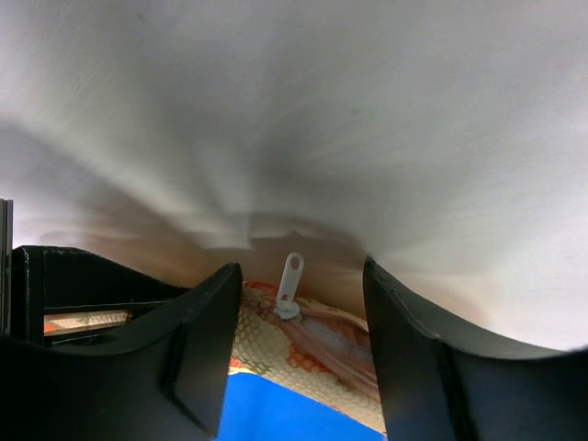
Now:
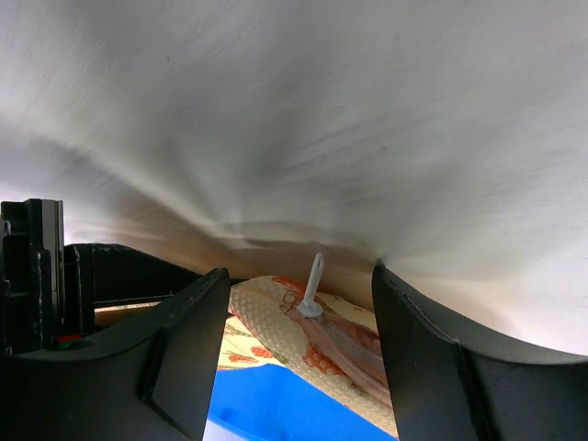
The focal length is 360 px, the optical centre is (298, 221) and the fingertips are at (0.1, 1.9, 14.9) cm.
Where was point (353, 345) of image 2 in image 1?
[338, 340]
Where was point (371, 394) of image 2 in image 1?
[358, 389]
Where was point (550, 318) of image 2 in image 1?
[526, 312]
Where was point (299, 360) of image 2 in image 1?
[281, 363]
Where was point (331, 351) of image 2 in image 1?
[314, 349]
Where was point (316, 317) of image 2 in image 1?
[294, 317]
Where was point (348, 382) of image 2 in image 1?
[334, 379]
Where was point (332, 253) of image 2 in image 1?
[321, 251]
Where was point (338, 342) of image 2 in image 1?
[321, 339]
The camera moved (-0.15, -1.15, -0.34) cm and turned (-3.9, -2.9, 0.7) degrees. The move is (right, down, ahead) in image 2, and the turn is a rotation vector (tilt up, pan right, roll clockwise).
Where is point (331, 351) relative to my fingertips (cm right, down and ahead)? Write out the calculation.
Same point in image 1: (314, 349)
Lens distortion: small
With the camera's turn undone = (314, 349) rotated by (3.9, 2.9, -0.7) degrees = (333, 322)
Parallax in y = 322 - 351 = -29 px
Pixels from centre = 322 - 221 = 101 px
Depth = (focal length × move down - pixels from centre × move ahead) / parallax = (360 × (-1.15) - 101 × (-0.34)) / (-29) = (-414 - (-34.34)) / (-29) = -379.66 / (-29) = 13.1 cm
Right of the camera = (x - centre x) × depth / focal length = (331 - 298) × 13.1 / 360 = 1.2 cm
Down from the camera = (y - centre y) × depth / focal length = (351 - 221) × 13.1 / 360 = 4.7 cm
From the fingertips = (right, down, depth) - fingertips = (1.2, 4.7, 13.1) - (0.1, 1.9, 14.9) = (1.1, 2.8, -1.8) cm
Between the fingers? maybe
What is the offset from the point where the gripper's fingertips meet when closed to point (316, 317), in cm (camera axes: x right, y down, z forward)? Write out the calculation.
Same point in image 1: (294, 317)
Lens distortion: small
With the camera's turn undone = (294, 317) rotated by (3.9, 2.9, -0.7) degrees = (313, 291)
Parallax in y = 291 - 317 = -26 px
Pixels from centre = 291 - 221 = 70 px
Depth = (focal length × move down - pixels from centre × move ahead) / parallax = (360 × (-1.15) - 70 × (-0.34)) / (-26) = (-414 - (-23.8)) / (-26) = -390.2 / (-26) = 15.0 cm
Right of the camera = (x - centre x) × depth / focal length = (316 - 298) × 15.0 / 360 = 0.8 cm
Down from the camera = (y - centre y) × depth / focal length = (317 - 221) × 15.0 / 360 = 4.0 cm
From the fingertips = (right, down, depth) - fingertips = (0.8, 4.0, 15.0) - (0.1, 1.9, 14.9) = (0.7, 2.1, 0.1) cm
Between the fingers? maybe
